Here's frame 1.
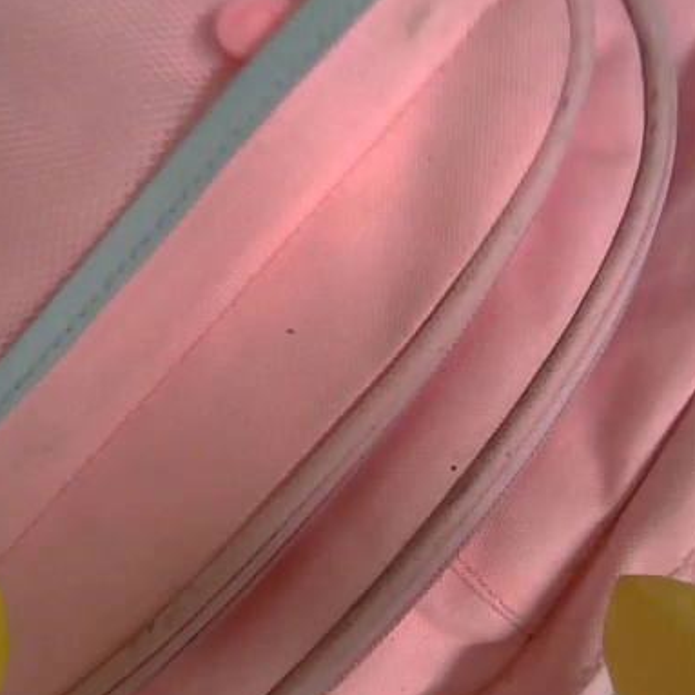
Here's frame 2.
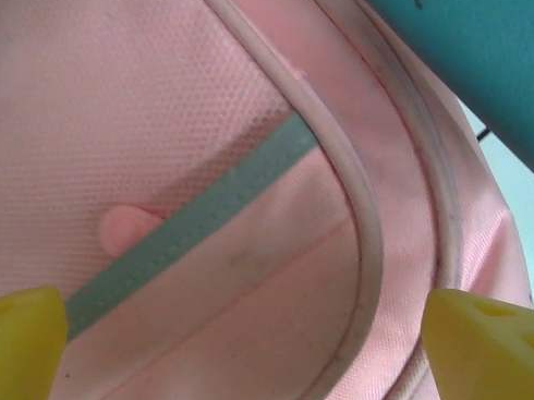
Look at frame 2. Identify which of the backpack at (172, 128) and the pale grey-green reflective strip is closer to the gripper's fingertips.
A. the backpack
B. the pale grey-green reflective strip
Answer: B
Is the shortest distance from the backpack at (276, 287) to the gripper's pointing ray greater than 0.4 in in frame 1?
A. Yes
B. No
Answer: A
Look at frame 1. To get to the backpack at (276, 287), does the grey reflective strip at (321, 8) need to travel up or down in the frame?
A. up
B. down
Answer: B
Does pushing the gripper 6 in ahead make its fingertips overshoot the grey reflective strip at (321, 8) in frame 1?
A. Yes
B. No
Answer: A
